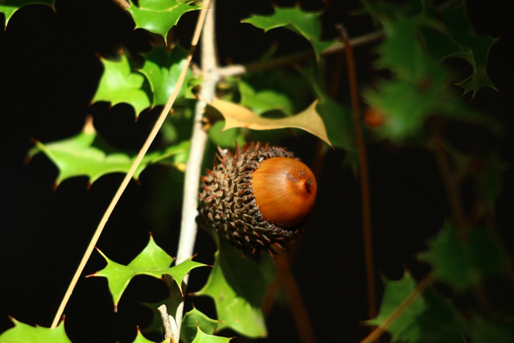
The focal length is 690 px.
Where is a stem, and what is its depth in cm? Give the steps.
Pixel: (362, 177)
Edges: (342, 25), (374, 315)
Apparent size = sqrt((374 - 342)^2 + (315 - 25)^2) = 292 px
Physical size: about 7.8 cm
Depth = focal length * physical size / apparent size = 690 * 7.8 / 292 = 18.4 cm
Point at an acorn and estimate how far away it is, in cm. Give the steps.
Pixel: (257, 197)
Edges: (198, 204), (316, 190)
Apparent size = sqrt((316 - 198)^2 + (204 - 190)^2) = 119 px
Physical size: about 2.7 cm
Depth = focal length * physical size / apparent size = 690 * 2.7 / 119 = 15.7 cm
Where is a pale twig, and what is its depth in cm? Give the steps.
Pixel: (296, 57)
Edges: (219, 74), (383, 35)
Apparent size = sqrt((383 - 219)^2 + (74 - 35)^2) = 169 px
Physical size: about 4.4 cm
Depth = focal length * physical size / apparent size = 690 * 4.4 / 169 = 18.0 cm
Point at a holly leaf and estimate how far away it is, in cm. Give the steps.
Pixel: (97, 156)
Edges: (28, 156), (186, 152)
Apparent size = sqrt((186 - 28)^2 + (156 - 152)^2) = 158 px
Physical size: about 4.1 cm
Depth = focal length * physical size / apparent size = 690 * 4.1 / 158 = 17.9 cm
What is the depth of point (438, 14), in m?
0.165
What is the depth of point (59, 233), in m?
0.215
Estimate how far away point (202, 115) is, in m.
0.172
